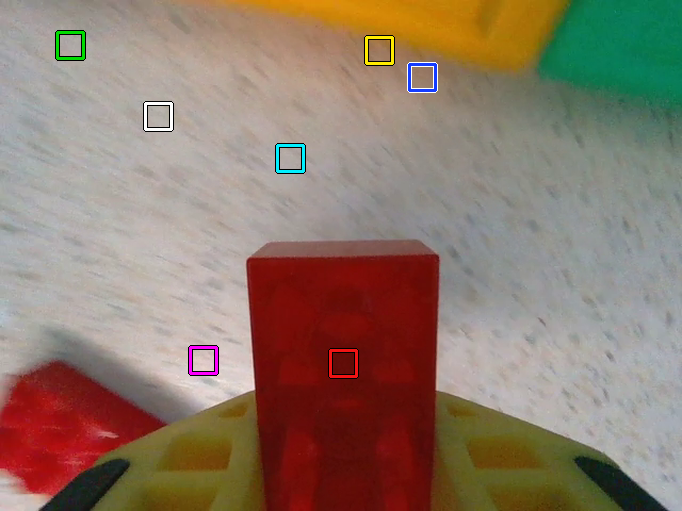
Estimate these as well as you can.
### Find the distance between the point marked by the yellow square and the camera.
About 5.4 inches

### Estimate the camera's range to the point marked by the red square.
About 2.9 inches

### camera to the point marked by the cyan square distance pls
About 5.6 inches

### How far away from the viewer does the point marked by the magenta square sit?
About 5.9 inches

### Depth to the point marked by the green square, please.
About 5.6 inches

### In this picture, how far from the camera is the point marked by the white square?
About 5.6 inches

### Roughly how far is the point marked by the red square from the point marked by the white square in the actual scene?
About 4.6 inches

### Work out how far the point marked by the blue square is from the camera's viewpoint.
About 5.4 inches

